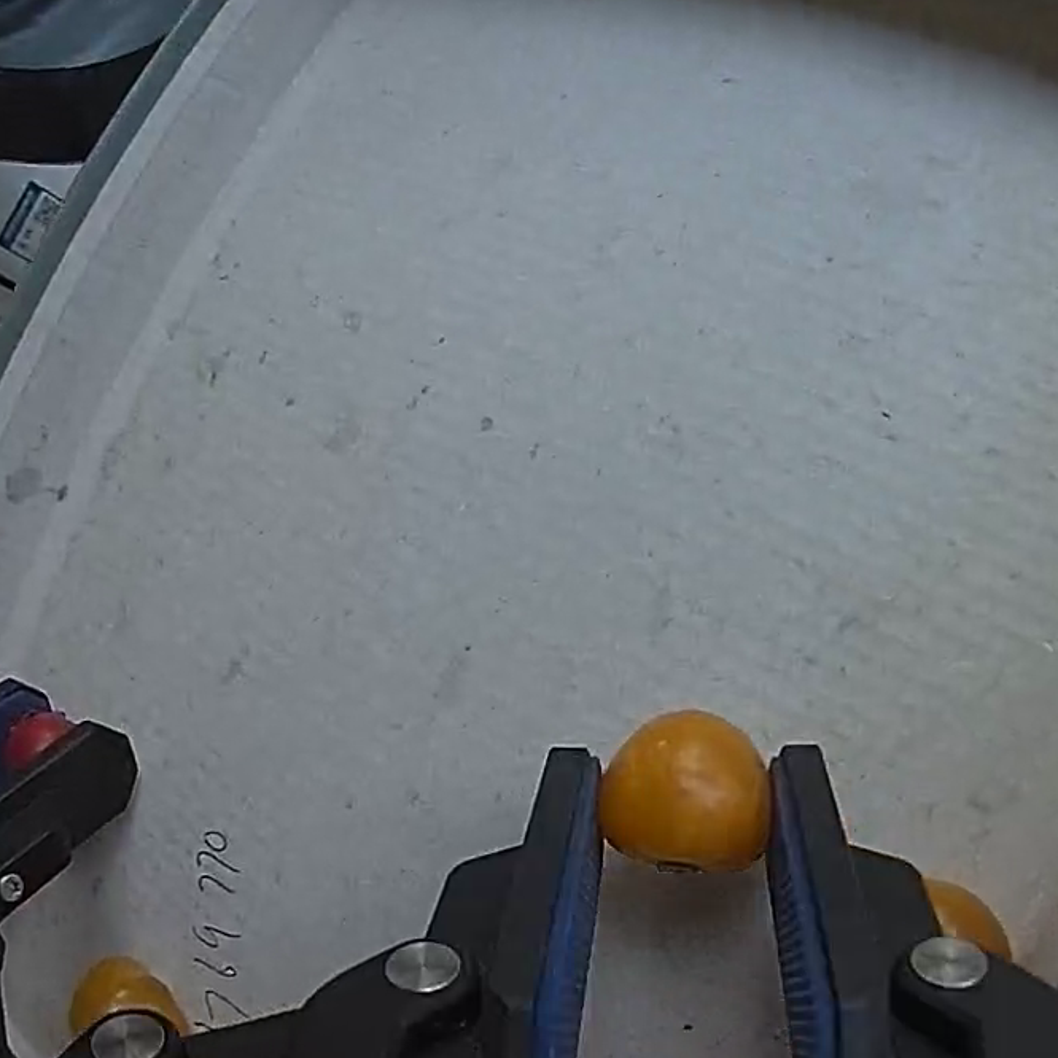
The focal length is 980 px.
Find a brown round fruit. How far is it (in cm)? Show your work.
Location: (680, 794)
Opposite edges: (684, 710), (684, 867)
Apparent size = 867 - 710 = 157 px
Real size ≈ 1.9 cm
Depth = focal length × real size / apparent size = 980 × 1.9 / 157 = 11.9 cm
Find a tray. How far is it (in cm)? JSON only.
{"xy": [777, 269], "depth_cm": 15.1}
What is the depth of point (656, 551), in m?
0.146
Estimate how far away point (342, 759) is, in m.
0.152
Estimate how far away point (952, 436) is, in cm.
13.9
